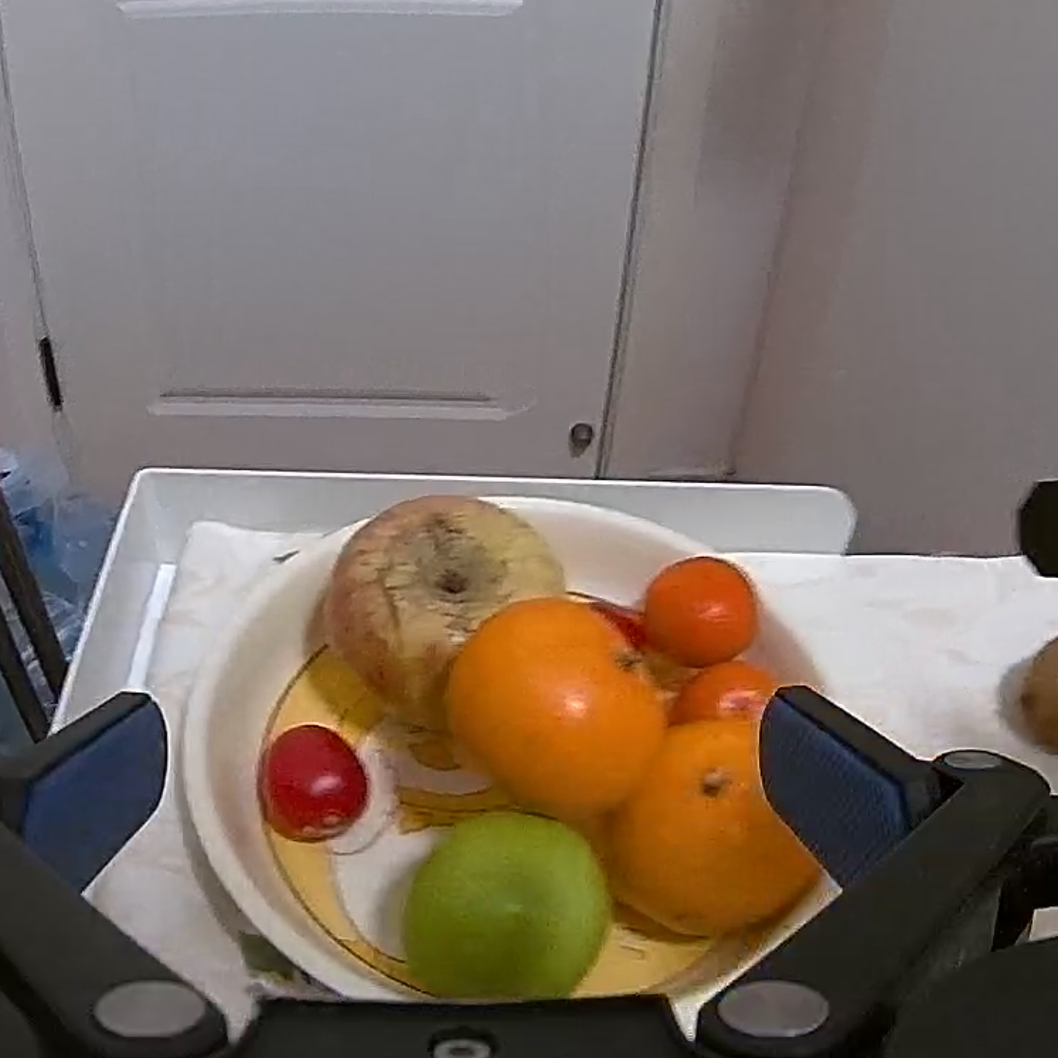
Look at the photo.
If you rotated this photo by 180 degrees, would the green apple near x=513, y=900 be the higher of the two, compared with the orange near x=551, y=701?
yes
In standard image coordinates, where y grows downward, which of the orange near x=551, y=701 or the green apple has the smaller y value?
the orange
